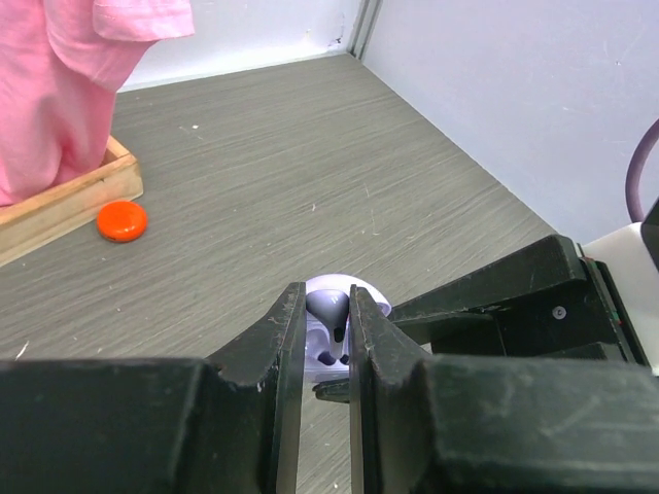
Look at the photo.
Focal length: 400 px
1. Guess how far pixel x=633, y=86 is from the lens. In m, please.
0.521 metres
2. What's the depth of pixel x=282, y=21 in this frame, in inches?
27.4 inches
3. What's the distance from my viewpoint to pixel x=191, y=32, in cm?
29.2 centimetres
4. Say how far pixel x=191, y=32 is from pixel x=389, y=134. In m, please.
0.436 metres
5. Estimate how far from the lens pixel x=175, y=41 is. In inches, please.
23.7 inches
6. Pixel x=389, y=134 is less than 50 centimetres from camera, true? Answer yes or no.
no
